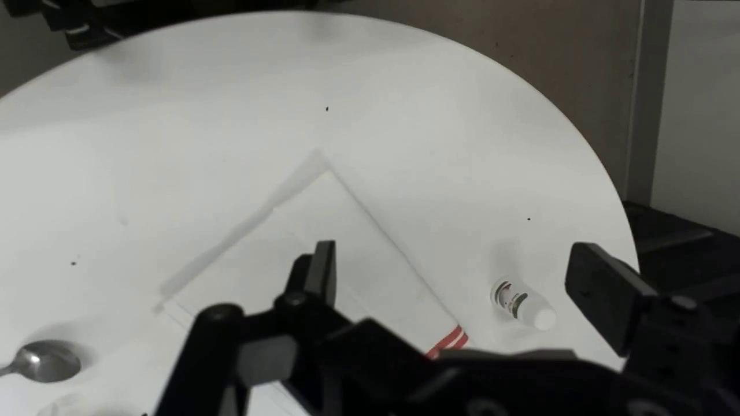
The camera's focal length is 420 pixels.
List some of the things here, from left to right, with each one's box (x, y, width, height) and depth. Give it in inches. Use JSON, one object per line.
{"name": "metal spoon", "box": [0, 340, 81, 43], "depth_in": 14.8}
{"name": "white folded cloth", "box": [165, 169, 303, 187], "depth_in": 17.6}
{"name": "small white bottle", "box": [490, 276, 67, 54], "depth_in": 18.6}

